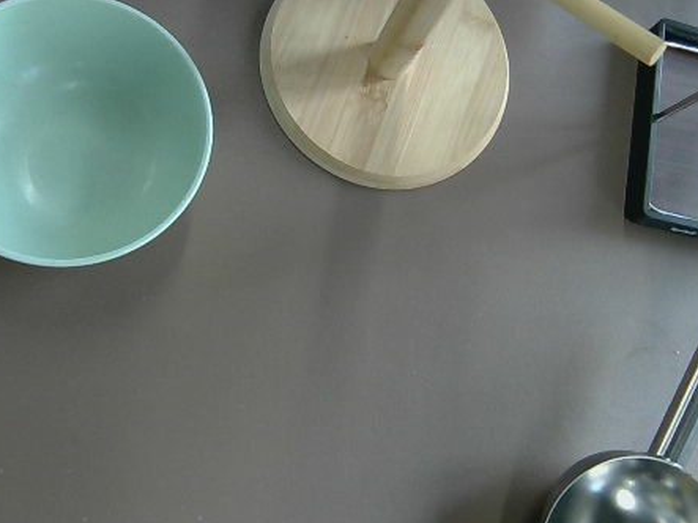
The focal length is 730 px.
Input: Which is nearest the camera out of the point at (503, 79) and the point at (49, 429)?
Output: the point at (49, 429)
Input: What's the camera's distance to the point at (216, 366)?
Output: approx. 15.0 inches
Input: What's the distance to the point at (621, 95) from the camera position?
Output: approx. 18.5 inches
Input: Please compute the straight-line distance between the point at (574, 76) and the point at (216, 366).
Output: approx. 11.2 inches
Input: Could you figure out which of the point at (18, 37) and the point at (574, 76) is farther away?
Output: the point at (574, 76)
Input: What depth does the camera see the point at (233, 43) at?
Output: approx. 16.4 inches
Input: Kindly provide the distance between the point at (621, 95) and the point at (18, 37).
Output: approx. 14.1 inches
